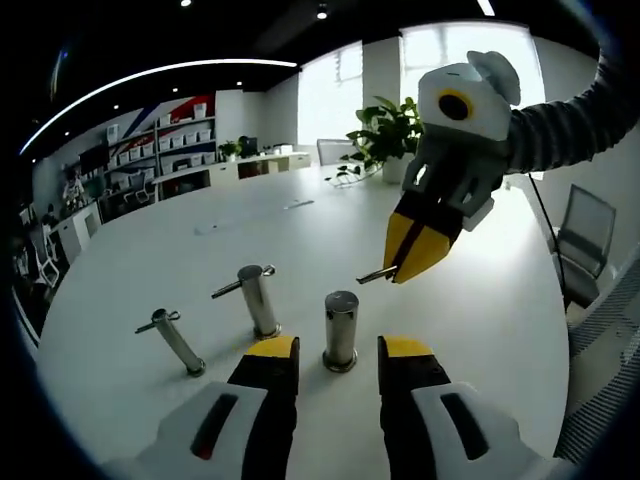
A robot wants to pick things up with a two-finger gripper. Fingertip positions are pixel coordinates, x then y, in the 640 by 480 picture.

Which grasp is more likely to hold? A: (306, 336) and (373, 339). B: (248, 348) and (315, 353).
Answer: A

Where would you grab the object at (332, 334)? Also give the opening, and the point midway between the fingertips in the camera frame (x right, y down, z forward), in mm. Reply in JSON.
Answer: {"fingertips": [[305, 324], [377, 340]], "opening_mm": 50, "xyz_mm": [5, 58, 132]}

